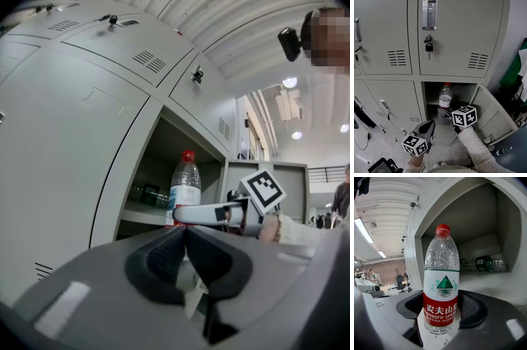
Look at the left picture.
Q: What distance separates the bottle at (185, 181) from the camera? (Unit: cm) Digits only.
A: 19.7
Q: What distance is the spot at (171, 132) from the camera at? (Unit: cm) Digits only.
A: 29.7
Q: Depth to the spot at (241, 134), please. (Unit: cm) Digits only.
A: 154.1
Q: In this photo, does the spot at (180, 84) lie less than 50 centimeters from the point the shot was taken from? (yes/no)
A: yes
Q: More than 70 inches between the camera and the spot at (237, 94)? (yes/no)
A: no
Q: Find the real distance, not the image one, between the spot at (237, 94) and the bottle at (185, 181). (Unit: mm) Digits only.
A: 1535
